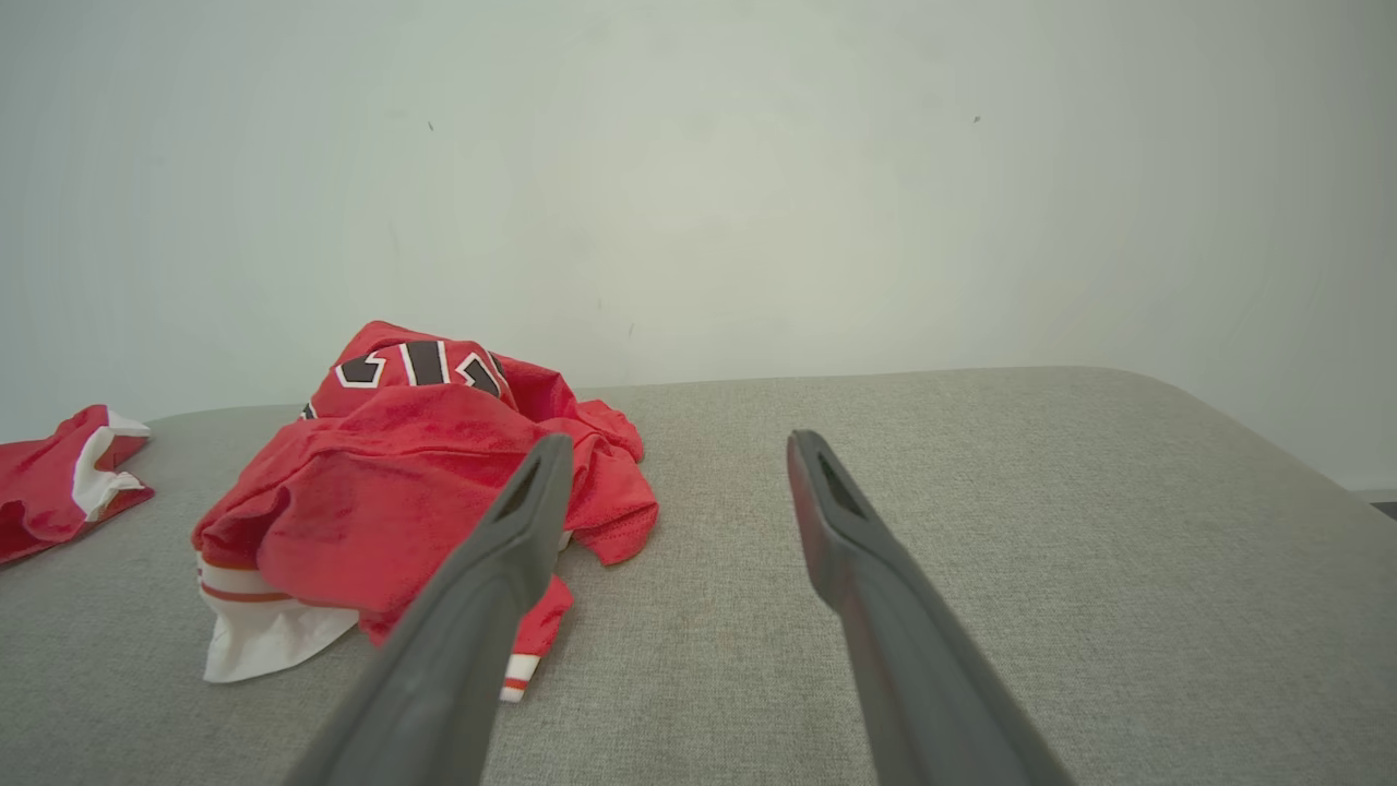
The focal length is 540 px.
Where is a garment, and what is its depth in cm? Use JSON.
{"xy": [371, 484], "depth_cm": 20.7}
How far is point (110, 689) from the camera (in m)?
0.230
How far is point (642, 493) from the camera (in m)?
0.281
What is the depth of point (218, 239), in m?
0.641
